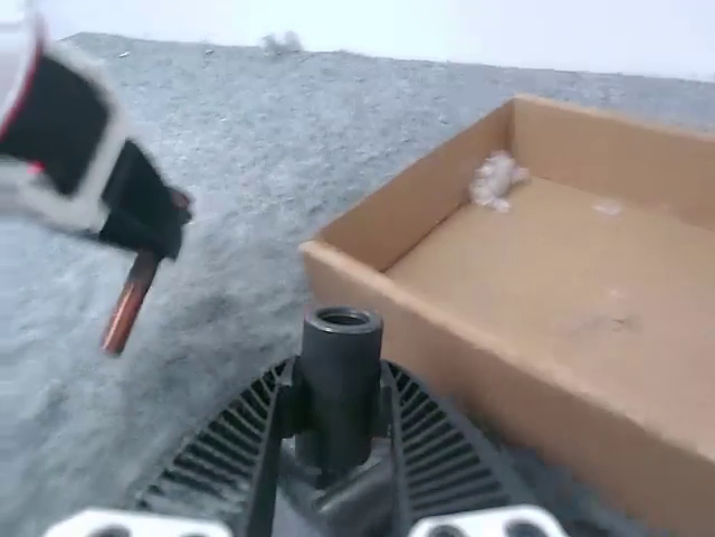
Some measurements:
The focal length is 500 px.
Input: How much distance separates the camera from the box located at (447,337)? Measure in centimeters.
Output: I'd estimate 14.2 centimeters.
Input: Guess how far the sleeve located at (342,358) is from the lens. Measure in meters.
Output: I'd say 0.110 meters.
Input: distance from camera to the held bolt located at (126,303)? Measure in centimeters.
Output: Somewhere near 19.2 centimeters.
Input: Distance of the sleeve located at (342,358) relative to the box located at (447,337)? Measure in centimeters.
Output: That's roughly 4.2 centimeters.
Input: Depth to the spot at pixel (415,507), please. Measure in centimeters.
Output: It's roughly 7.7 centimeters from the lens.
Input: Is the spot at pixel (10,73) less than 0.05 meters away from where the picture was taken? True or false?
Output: False
